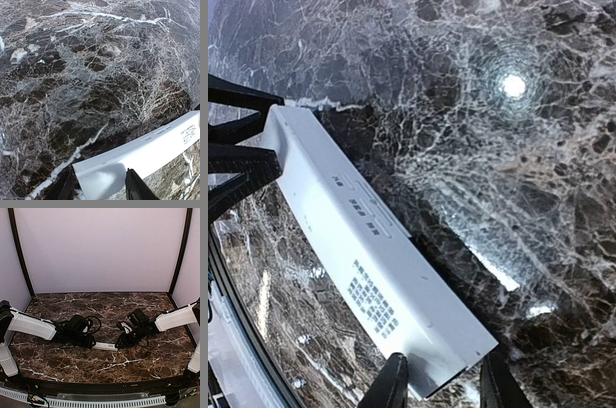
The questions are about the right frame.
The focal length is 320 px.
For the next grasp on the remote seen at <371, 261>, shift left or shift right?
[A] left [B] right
A
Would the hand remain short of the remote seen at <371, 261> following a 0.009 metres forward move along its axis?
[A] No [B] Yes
B
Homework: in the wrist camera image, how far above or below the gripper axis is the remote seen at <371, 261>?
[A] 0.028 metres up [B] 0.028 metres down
A
